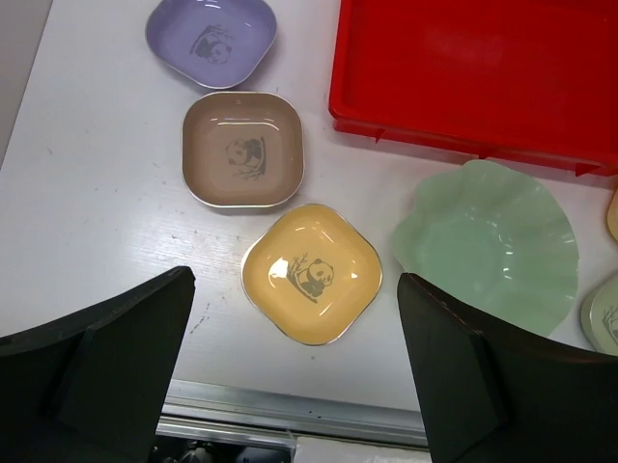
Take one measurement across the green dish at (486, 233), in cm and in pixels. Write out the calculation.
Actual size ≈ 21.4 cm
Edges: (415, 197), (577, 280)
Apparent size = √((577 - 415)² + (280 - 197)²) = 182 px
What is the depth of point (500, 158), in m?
0.512
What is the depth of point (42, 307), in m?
0.425
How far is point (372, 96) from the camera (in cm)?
50.9
